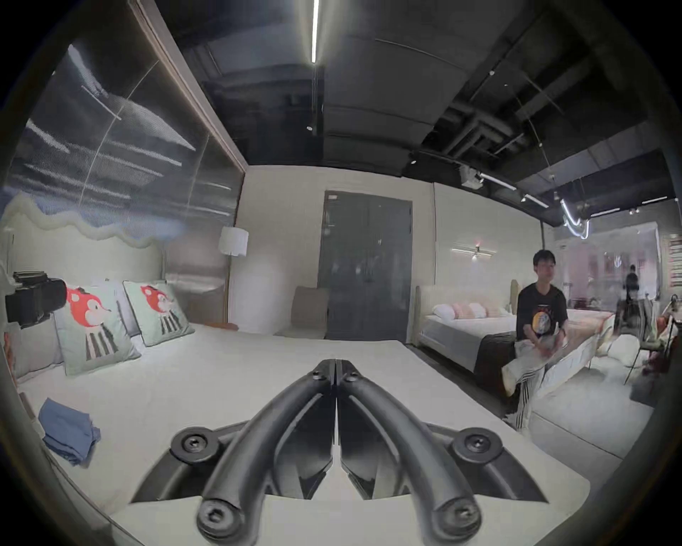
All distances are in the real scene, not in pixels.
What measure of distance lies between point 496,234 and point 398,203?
221.4 cm

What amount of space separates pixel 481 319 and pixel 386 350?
2.05 meters

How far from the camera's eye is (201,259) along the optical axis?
2.00 meters

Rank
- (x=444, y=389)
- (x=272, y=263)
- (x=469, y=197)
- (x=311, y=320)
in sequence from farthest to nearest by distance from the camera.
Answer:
(x=469, y=197) > (x=272, y=263) > (x=311, y=320) > (x=444, y=389)

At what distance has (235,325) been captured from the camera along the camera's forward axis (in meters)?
1.85

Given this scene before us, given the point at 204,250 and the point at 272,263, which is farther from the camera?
the point at 272,263

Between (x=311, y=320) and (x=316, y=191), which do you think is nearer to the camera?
(x=311, y=320)

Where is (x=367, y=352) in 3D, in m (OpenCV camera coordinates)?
(0.156, 0.467, 1.143)

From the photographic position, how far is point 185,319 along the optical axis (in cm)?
104.4

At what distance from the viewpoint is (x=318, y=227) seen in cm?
296.7

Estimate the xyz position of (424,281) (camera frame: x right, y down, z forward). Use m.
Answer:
(1.343, 0.115, 3.081)

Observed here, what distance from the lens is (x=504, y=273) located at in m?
3.21

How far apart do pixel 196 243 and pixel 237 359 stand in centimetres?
170.2

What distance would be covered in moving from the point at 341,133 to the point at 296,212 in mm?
1341

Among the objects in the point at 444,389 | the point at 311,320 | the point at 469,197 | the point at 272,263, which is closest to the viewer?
the point at 444,389

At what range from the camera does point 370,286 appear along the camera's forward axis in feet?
9.87

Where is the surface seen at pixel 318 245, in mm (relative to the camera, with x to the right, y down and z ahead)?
(-328, -430, 2957)

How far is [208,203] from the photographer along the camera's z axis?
6.661 feet

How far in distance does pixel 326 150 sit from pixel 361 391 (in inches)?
124.15

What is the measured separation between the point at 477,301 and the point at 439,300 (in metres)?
0.81

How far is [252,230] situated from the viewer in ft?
9.41

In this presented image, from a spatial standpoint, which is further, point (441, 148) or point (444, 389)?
point (441, 148)

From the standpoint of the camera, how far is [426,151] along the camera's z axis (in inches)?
91.48
